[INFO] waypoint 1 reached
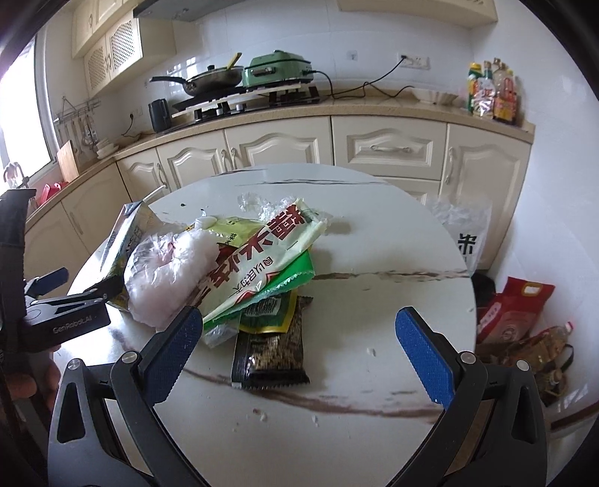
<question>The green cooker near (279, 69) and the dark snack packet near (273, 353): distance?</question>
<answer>92 cm</answer>
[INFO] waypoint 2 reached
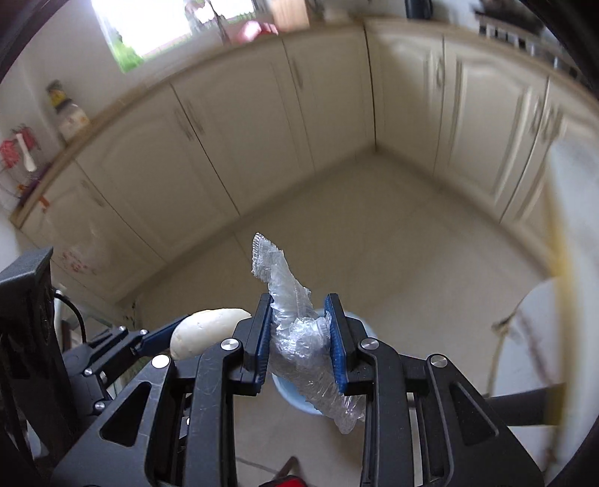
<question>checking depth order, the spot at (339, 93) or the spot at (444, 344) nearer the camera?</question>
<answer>Looks like the spot at (444, 344).</answer>
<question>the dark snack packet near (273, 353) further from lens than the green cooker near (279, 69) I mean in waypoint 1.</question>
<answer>no</answer>
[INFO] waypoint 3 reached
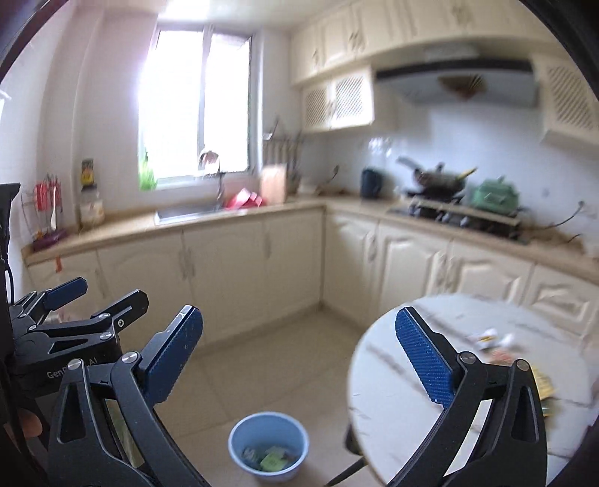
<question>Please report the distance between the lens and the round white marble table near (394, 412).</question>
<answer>About 23 cm from the camera.</answer>
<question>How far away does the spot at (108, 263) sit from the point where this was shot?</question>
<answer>Looks like 79 cm.</answer>
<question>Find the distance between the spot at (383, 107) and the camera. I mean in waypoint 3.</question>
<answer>136 cm, roughly.</answer>
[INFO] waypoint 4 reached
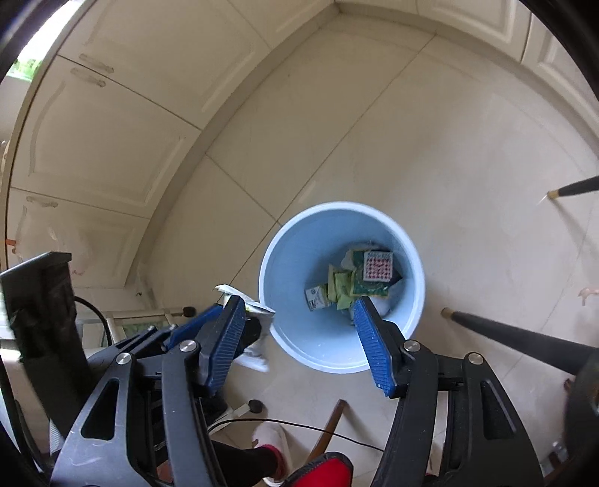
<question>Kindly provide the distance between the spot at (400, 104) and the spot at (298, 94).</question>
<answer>I get 36 cm.</answer>
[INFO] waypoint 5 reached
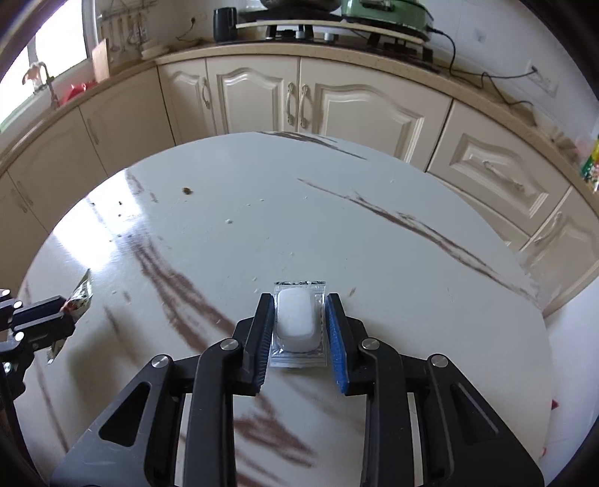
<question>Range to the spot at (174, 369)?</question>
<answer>Around 7 cm.</answer>
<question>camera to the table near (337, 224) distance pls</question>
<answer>It's 18 cm away.</answer>
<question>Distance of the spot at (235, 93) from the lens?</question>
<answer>Looks like 70 cm.</answer>
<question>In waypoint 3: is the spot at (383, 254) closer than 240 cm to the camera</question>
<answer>yes</answer>
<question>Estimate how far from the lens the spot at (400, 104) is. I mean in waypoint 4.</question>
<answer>It's about 56 cm away.</answer>
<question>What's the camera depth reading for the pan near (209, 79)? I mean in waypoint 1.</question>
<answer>Maybe 83 cm.</answer>
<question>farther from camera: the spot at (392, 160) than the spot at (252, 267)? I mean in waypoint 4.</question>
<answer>no</answer>
